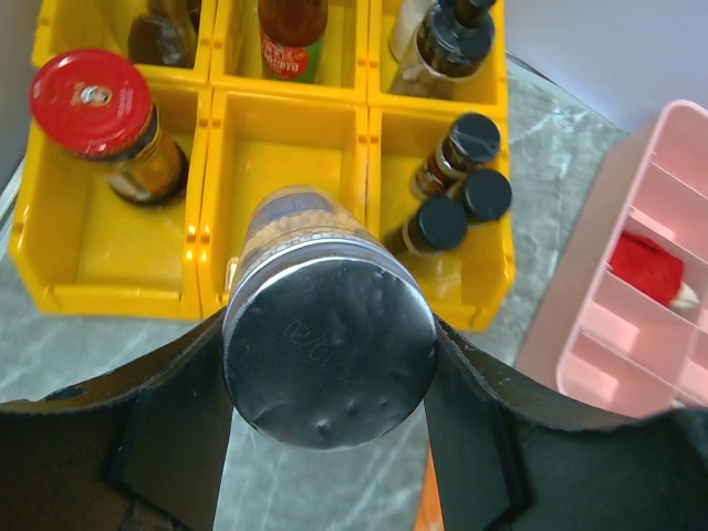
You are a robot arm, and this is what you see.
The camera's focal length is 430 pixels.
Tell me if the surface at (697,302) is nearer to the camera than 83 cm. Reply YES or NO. YES
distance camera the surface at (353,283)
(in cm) The camera sees the surface at (353,283) at a depth of 11 cm.
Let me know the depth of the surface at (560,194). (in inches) The z-distance from the camera to the surface at (560,194) is 18 in.
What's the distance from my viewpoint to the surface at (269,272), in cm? Along the camera's viewing axis, the surface at (269,272) is 11 cm out.
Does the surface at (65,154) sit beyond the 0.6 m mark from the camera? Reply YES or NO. NO
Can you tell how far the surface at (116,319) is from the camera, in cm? Along the camera's viewing axis, the surface at (116,319) is 36 cm out.
